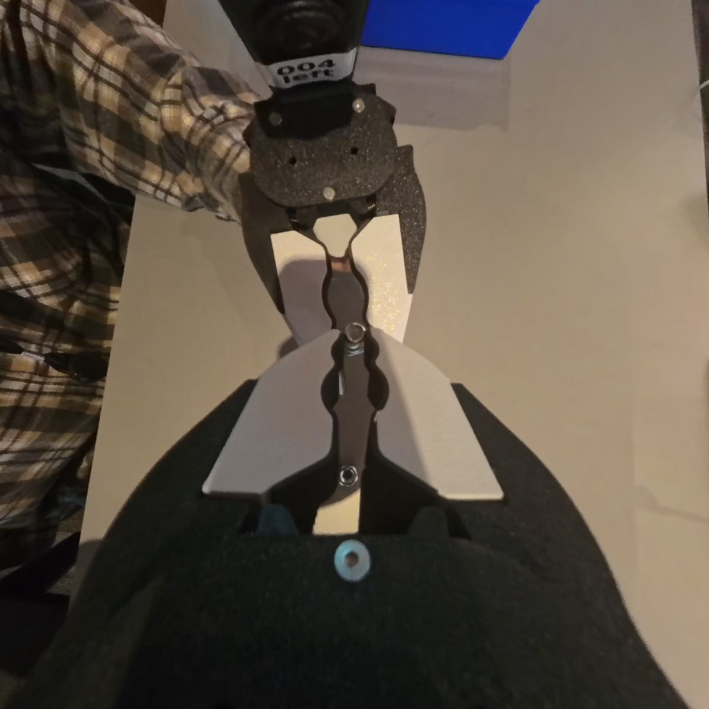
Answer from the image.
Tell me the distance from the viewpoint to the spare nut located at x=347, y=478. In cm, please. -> 26.7
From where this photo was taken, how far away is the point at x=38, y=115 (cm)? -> 26.4
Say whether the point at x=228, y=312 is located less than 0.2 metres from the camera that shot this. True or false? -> false
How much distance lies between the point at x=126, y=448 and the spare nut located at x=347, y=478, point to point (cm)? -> 19.7
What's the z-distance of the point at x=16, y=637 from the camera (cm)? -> 27.9
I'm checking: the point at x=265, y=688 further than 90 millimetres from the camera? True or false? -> false
